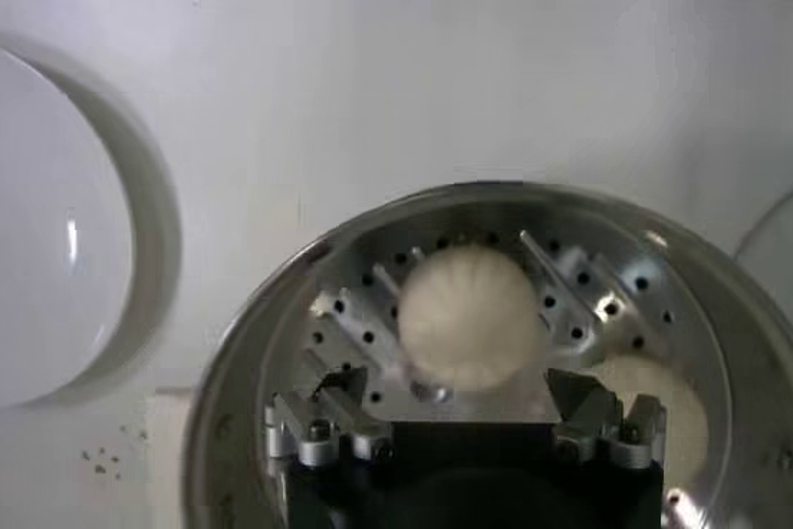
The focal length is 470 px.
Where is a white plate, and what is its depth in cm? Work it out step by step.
Position in the image: (52, 245)
Edges: (52, 84), (52, 390)
Size in the image = 390 - 84 = 306 px
Physical size ≈ 26.8 cm
Depth = focal length * physical size / size in the image = 470 * 26.8 / 306 = 41.2 cm
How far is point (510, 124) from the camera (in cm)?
39.4
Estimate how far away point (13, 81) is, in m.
0.38
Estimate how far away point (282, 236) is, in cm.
41.6
